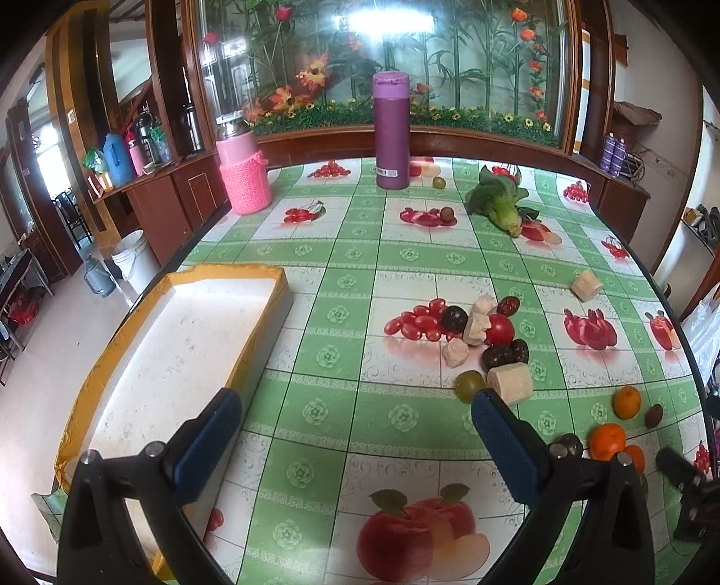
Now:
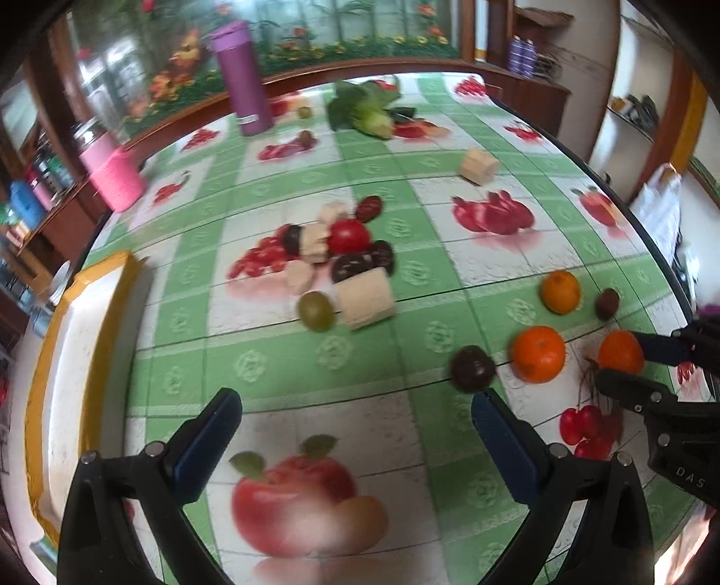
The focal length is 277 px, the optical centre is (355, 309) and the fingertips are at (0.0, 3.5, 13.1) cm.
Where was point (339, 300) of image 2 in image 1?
[495, 384]
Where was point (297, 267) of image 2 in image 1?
[460, 346]
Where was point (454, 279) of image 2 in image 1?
[561, 380]
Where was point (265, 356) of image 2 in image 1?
[418, 412]
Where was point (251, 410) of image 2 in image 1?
[401, 456]
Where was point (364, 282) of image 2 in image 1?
[516, 374]
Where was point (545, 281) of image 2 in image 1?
[617, 392]
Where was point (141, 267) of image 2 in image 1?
[286, 289]
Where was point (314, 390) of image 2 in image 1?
[457, 448]
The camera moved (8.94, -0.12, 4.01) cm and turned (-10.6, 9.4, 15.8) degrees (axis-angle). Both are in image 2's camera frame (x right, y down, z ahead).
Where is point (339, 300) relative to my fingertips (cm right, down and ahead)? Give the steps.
In image 1: (495, 384)
Lens distortion: too large to triangulate
Estimated depth ≈ 15.8 cm
Right of the camera = (x - centre x) · depth / focal length = (339 - 355) · 15.8 / 277 = -0.9 cm
Down from the camera = (y - centre y) · depth / focal length = (300 - 309) · 15.8 / 277 = -0.5 cm
From the fingertips = (right, down, depth) - fingertips = (-0.9, -0.5, 15.8) - (0.0, 3.5, 13.1) = (-0.9, -4.0, 2.7) cm
Between the fingers? no
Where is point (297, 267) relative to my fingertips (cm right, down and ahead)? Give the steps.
In image 1: (460, 346)
Lens distortion: small
With the camera's turn undone = (460, 346) rotated by (10.6, -9.4, -15.8) degrees = (410, 272)
Parallax in x = 410 - 297 = 113 px
Pixels from centre = 410 - 355 = 55 px
Depth = (focal length · move right - pixels from centre · move ahead) / parallax = (277 · 8.94 - 55 · 4.01) / 113 = (2476.38 - 220.55) / 113 = 2255.83 / 113 = 20.0 cm
Right of the camera = (x - centre x) · depth / focal length = (297 - 355) · 20.0 / 277 = -4.2 cm
Down from the camera = (y - centre y) · depth / focal length = (267 - 309) · 20.0 / 277 = -3.0 cm
From the fingertips = (right, down, depth) - fingertips = (-4.2, -3.0, 20.0) - (0.0, 3.5, 13.1) = (-4.2, -6.5, 6.9) cm
Between the fingers? no
